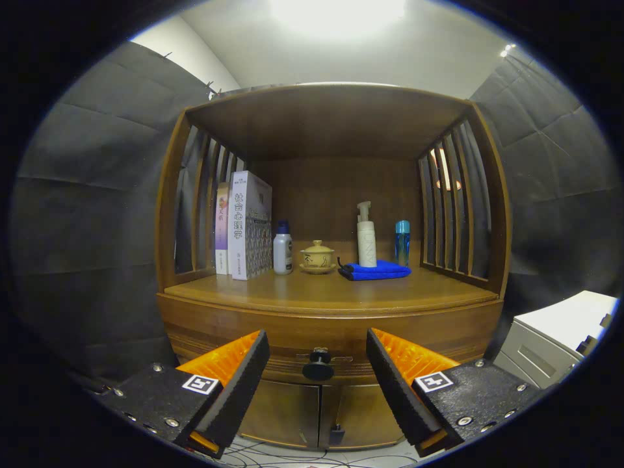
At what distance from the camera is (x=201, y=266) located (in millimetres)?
401

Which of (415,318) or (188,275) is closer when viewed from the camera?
(415,318)

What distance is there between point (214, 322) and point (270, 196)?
1.293 ft

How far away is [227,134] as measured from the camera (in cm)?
42.0

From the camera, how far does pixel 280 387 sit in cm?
23.8

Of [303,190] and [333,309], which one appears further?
[303,190]

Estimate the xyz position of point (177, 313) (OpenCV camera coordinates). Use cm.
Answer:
(-21.1, 13.9, 26.0)

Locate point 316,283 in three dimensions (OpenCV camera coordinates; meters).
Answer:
(0.008, 0.106, 0.391)

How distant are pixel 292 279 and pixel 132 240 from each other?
74.0cm

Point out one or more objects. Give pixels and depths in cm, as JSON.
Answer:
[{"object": "white pump bottle", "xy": [366, 237], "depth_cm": 49.6}, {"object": "blue bottle", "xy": [402, 242], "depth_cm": 47.9}, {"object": "countertop", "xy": [322, 292], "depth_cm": 32.6}, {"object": "folded blue cloth", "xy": [376, 270], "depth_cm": 41.1}, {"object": "small white bottle", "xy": [283, 249], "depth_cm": 46.4}, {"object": "round dark knob", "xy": [318, 368], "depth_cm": 19.4}]

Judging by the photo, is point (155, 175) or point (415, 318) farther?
point (155, 175)

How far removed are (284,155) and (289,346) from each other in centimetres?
55.5

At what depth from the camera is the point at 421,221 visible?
0.562 meters

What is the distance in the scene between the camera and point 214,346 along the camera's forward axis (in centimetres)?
25.1

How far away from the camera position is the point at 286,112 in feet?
1.157

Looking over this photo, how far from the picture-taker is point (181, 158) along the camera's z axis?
310 millimetres

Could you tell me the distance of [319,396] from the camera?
23.3 centimetres

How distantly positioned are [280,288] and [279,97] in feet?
1.264
